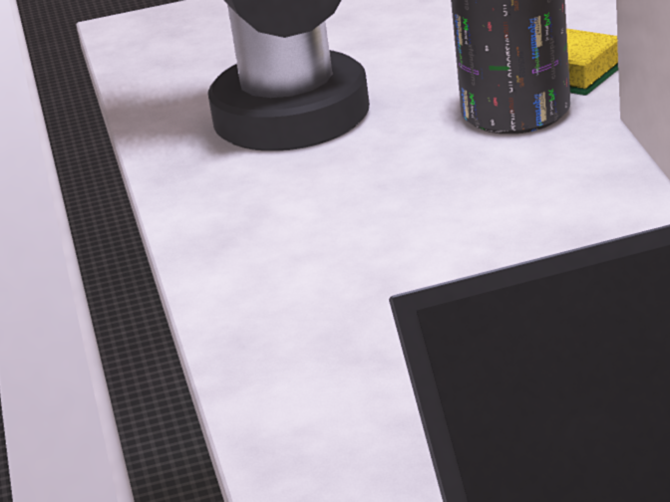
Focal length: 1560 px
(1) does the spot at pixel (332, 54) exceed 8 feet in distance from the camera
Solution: No
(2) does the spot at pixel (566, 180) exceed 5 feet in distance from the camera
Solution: No
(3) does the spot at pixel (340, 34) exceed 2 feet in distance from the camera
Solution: Yes
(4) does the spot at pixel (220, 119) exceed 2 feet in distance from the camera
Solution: Yes
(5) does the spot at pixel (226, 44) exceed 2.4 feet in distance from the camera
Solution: Yes
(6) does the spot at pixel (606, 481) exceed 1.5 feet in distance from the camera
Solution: Yes
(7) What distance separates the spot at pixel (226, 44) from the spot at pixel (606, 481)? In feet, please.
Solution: 2.7 feet
